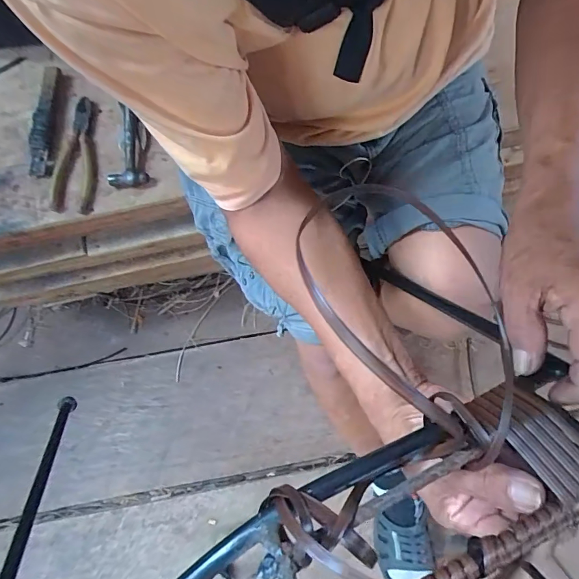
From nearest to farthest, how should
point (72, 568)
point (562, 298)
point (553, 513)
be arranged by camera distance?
1. point (553, 513)
2. point (562, 298)
3. point (72, 568)

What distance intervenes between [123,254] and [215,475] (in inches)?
17.80

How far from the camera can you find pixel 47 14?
0.708ft

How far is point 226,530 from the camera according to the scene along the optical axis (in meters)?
0.75

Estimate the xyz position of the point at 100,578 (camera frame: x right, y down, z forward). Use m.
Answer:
(-0.342, 0.523, 0.740)

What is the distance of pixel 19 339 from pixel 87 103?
1.786 feet

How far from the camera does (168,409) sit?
80.4cm

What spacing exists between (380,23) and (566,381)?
295mm

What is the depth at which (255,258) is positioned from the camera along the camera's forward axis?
352 mm

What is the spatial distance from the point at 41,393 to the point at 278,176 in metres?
0.74

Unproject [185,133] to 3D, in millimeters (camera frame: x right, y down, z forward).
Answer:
(-73, -110, 288)

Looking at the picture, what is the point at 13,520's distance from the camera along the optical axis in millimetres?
787

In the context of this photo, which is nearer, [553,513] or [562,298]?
[553,513]

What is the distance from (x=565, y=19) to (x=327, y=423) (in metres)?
0.70

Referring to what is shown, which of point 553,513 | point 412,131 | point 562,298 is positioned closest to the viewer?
point 553,513

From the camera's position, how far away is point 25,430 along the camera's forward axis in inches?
31.82

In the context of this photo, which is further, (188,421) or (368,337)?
(188,421)

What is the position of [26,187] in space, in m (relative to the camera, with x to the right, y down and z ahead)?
(-0.369, -0.144, 0.573)

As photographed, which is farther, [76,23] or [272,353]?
[272,353]

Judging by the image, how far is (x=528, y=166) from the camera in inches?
11.43

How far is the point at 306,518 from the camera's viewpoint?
221mm

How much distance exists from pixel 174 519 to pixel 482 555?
709 millimetres

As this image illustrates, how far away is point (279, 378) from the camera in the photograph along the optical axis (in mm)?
830
